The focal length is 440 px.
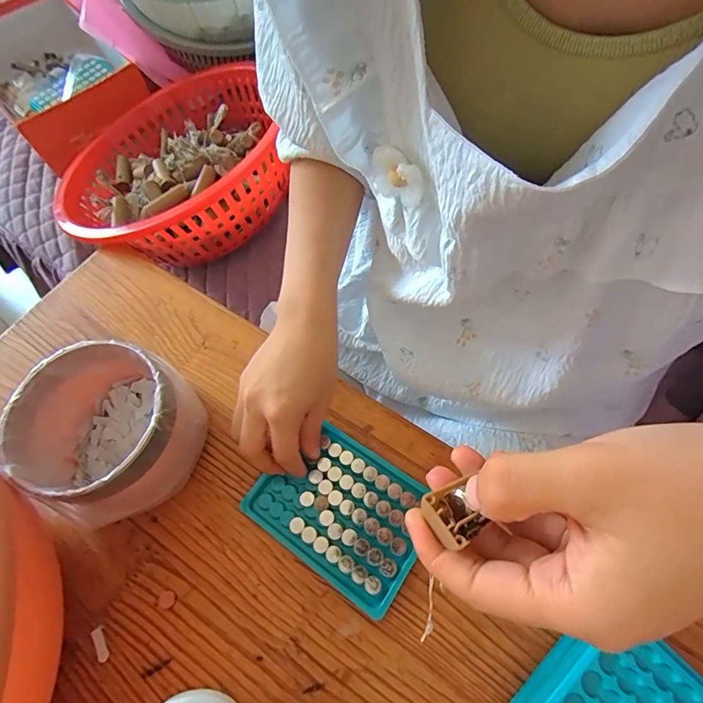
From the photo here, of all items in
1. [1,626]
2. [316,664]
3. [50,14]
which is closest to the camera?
[1,626]

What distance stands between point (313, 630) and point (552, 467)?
24.9 cm

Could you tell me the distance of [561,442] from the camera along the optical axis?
1.205 ft

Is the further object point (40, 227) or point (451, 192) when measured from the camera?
point (40, 227)

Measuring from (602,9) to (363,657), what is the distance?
38.2cm

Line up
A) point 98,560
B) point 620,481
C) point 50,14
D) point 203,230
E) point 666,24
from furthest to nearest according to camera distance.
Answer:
1. point 50,14
2. point 203,230
3. point 98,560
4. point 666,24
5. point 620,481

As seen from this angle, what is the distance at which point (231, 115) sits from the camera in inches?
24.97

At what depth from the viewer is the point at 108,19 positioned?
612 mm

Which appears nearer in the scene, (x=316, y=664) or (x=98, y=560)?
(x=316, y=664)

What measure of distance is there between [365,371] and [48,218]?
563mm

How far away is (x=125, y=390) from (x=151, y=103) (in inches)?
18.69

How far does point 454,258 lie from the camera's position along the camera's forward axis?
25.2cm

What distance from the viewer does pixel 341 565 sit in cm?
31.4

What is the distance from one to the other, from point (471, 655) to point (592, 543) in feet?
0.70

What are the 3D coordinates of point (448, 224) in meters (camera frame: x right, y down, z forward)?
(0.052, -0.069, 0.235)

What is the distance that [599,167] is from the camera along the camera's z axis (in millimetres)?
180

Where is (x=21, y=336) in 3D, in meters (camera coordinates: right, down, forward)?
(-0.330, -0.015, 0.436)

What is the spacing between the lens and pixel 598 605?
12.2 cm

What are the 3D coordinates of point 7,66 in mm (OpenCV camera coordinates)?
(-573, -475, 728)

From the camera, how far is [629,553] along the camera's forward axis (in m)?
0.12

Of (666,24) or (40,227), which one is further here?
(40,227)

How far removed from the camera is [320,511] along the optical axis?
335 mm

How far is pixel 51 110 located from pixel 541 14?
2.198 ft
